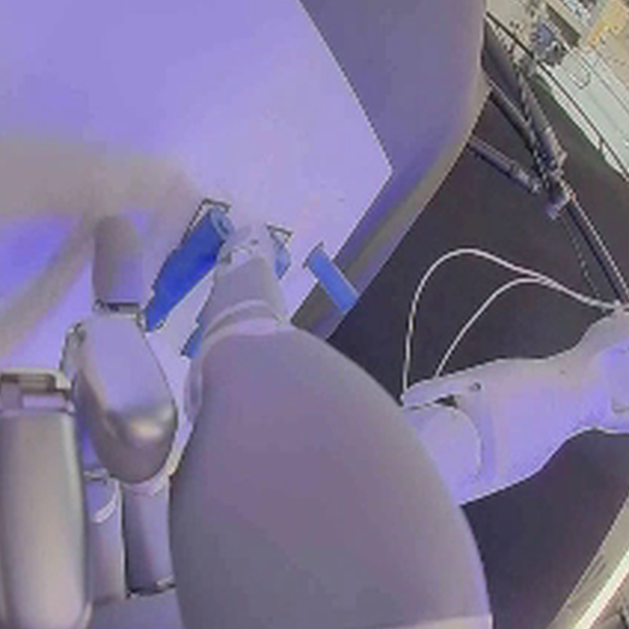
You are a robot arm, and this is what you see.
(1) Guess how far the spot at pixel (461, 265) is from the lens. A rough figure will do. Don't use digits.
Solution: Twenty-nine inches
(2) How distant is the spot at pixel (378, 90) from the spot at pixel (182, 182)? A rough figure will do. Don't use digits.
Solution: Six inches
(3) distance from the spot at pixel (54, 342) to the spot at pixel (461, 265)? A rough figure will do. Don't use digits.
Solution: Twenty-nine inches
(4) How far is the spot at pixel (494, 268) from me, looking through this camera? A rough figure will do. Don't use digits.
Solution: Twenty-nine inches
